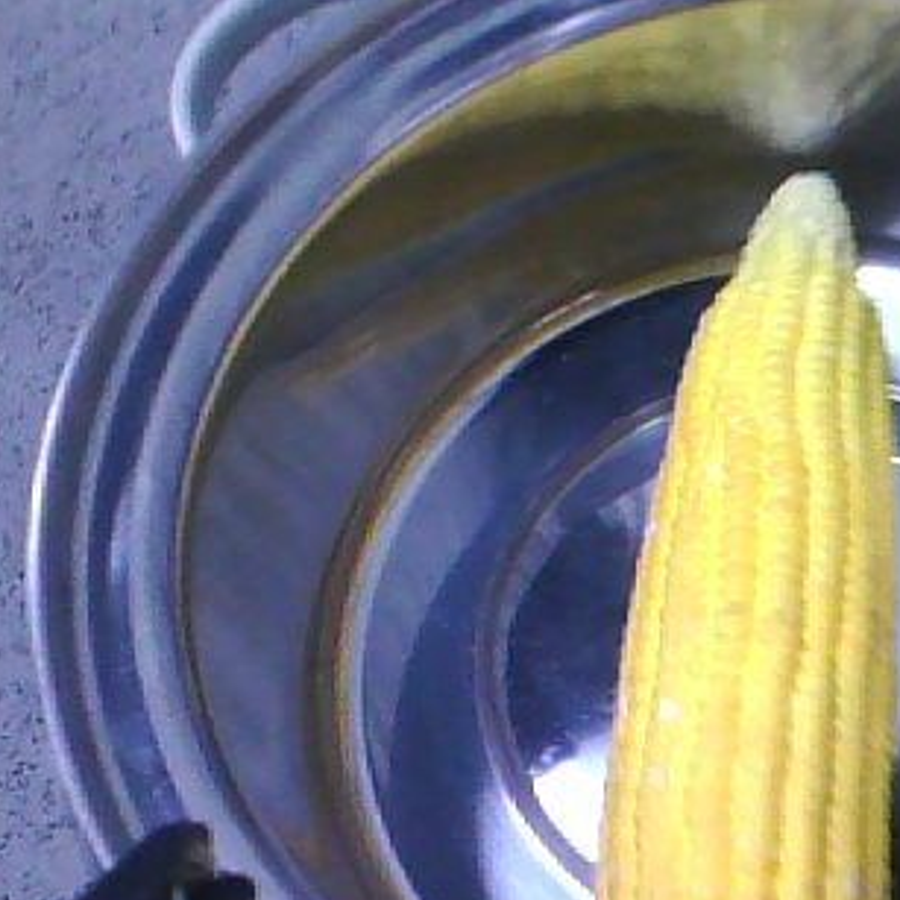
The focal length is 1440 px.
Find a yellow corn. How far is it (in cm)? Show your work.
Pixel: (769, 649)
Edge pixels: (629, 620), (895, 630)
Size in pixels = sqrt((895 - 629)^2 + (630 - 620)^2) = 266 px
True size ≈ 4.6 cm
Distance from the camera = focal length * true size / size in pixels = 1440 * 4.6 / 266 = 24.9 cm
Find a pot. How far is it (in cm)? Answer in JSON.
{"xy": [238, 294], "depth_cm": 25.8}
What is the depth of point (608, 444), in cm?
33.3
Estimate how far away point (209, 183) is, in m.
0.26
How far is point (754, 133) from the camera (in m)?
0.30
